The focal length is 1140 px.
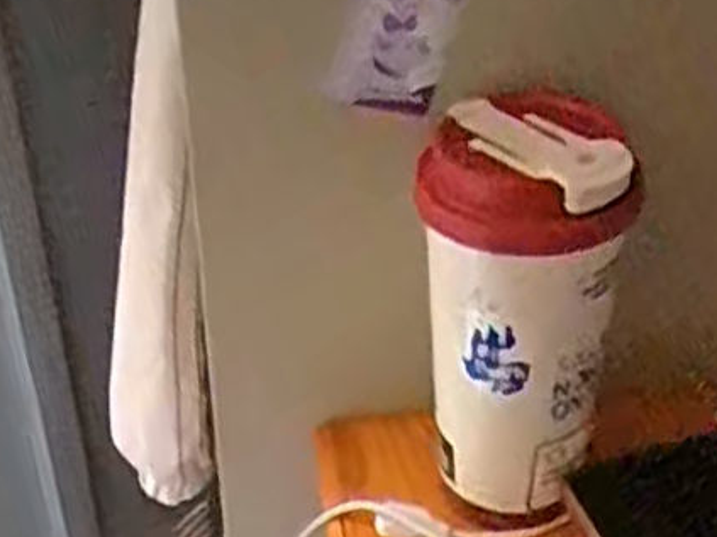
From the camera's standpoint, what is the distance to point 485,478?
52.8 centimetres

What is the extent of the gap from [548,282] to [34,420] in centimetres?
68.1

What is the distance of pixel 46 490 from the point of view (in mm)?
1072

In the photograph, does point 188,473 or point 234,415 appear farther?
point 234,415

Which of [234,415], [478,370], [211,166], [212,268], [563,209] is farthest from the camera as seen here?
[234,415]

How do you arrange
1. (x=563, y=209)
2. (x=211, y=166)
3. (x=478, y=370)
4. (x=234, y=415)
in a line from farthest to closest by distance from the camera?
(x=234, y=415), (x=211, y=166), (x=478, y=370), (x=563, y=209)

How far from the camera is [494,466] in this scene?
522 millimetres

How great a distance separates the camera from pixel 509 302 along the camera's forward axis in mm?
460

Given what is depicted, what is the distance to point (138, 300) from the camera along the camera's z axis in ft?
2.050

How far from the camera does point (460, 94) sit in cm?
51.5

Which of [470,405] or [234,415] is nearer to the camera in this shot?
[470,405]

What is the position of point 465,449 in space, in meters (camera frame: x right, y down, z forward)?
(0.049, 0.083, 0.526)

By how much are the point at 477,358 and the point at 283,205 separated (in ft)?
0.474

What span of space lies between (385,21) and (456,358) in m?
0.145

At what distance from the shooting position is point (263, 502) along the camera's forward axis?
0.821m

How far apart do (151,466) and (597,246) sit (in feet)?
1.017

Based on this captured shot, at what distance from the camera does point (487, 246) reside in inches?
17.81

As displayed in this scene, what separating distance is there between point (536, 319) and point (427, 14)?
132 mm

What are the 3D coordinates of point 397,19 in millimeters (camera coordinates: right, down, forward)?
(16, -103, 473)

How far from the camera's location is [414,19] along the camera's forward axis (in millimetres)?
474

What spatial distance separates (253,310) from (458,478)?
6.68 inches

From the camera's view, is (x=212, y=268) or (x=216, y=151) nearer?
(x=216, y=151)

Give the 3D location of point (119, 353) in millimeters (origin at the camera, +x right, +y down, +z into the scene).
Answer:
(-136, 48, 644)
